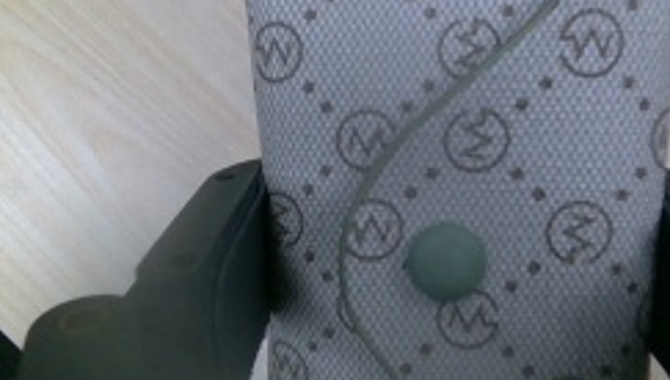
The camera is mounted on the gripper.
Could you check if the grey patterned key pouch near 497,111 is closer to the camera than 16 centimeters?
Yes
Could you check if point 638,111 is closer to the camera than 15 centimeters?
Yes
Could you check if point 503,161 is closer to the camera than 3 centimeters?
No
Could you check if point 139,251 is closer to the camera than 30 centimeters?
Yes
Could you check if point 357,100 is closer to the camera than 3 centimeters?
No
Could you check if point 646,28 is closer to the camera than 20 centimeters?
Yes
